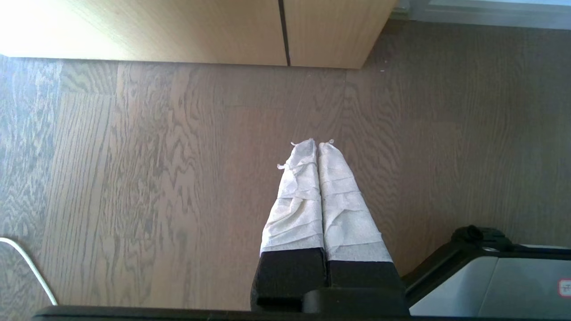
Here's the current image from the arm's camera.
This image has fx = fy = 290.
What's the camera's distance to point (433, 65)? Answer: ~62.5 centimeters
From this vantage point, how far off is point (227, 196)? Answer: ~62.8 centimeters
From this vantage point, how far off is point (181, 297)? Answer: ~61.7 centimeters
